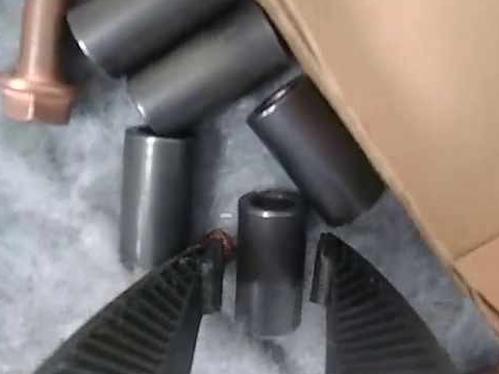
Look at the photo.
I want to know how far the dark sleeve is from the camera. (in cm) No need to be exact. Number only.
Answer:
11
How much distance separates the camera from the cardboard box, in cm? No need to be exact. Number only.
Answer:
12
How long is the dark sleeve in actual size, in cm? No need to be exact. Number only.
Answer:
4
